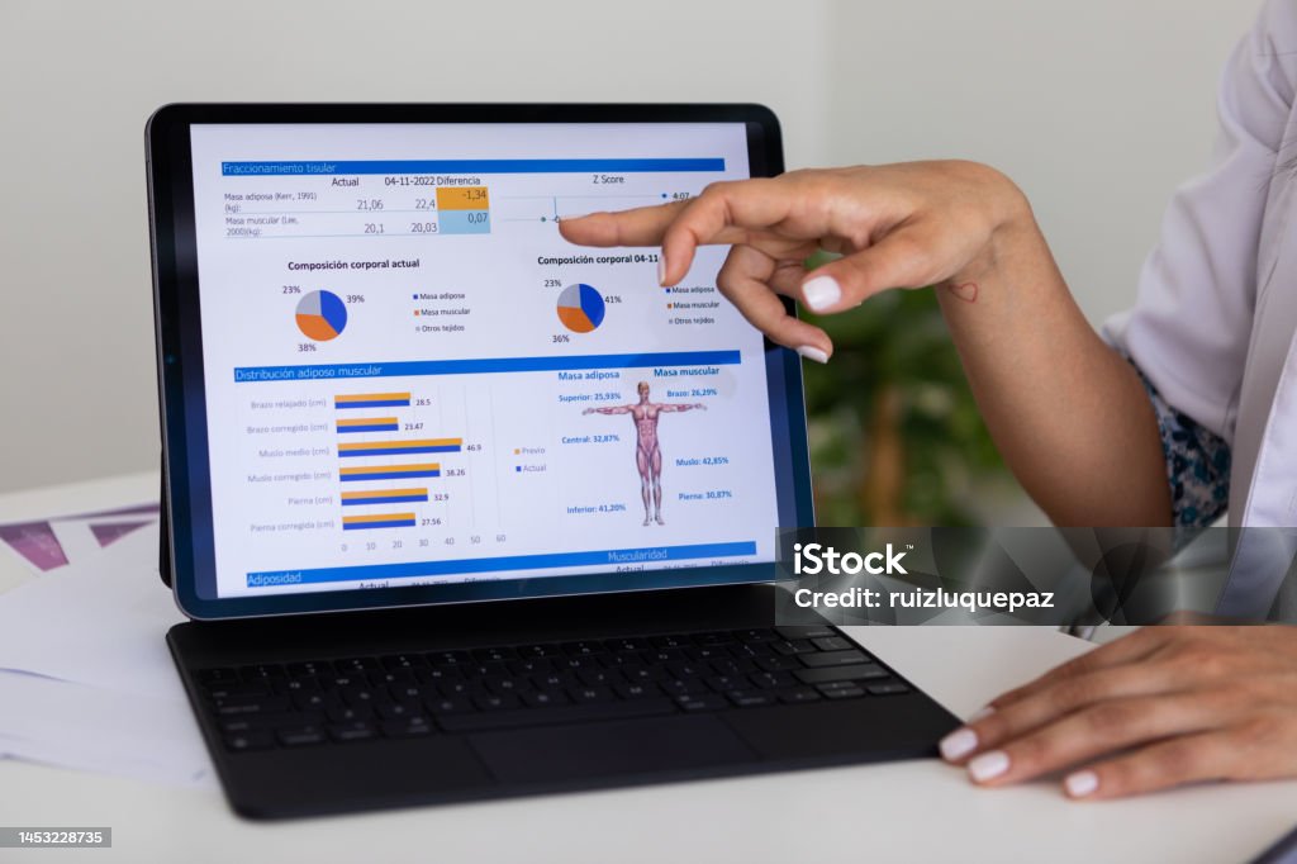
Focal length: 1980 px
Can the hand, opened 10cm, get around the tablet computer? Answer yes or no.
No
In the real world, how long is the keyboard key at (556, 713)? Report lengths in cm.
8.9cm
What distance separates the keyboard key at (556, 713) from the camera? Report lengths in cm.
74.8cm
